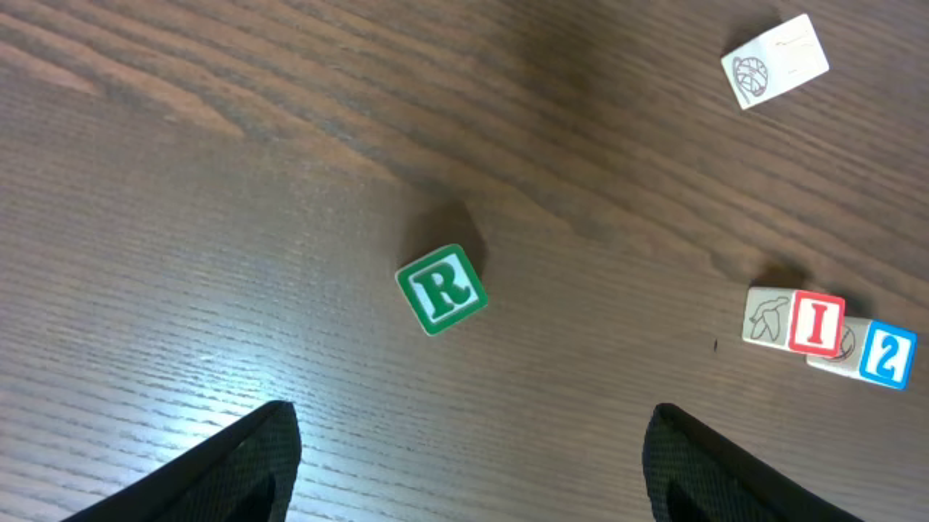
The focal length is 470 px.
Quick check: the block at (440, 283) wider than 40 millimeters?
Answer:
nope
